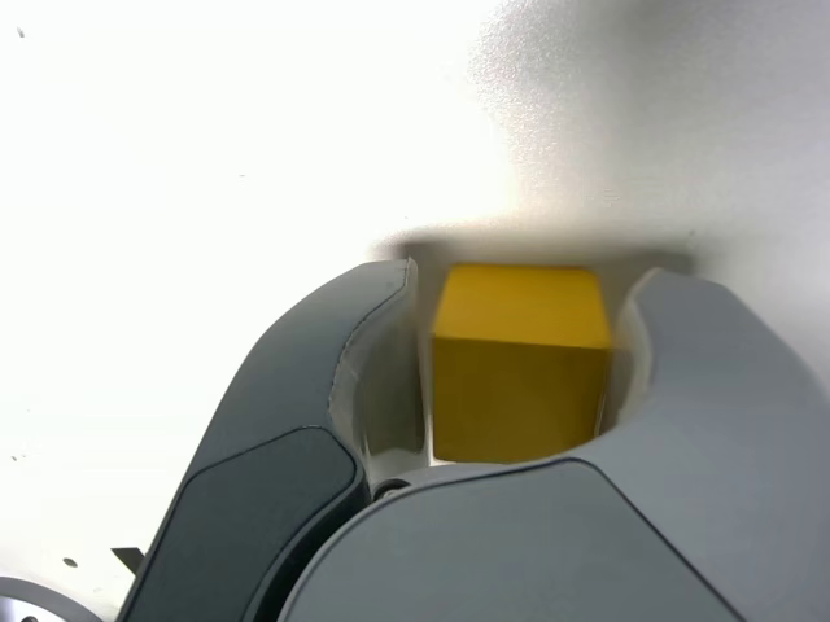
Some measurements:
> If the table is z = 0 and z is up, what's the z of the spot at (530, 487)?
0.093 m.
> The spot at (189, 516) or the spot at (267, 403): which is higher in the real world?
The spot at (189, 516).
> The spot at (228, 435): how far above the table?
0.086 m.
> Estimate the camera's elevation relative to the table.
0.135 m.
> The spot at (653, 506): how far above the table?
0.094 m.
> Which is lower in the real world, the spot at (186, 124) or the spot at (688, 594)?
The spot at (186, 124).
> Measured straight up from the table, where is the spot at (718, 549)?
0.098 m.
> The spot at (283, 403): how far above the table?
0.079 m.
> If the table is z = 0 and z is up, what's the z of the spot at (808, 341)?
0.000 m.
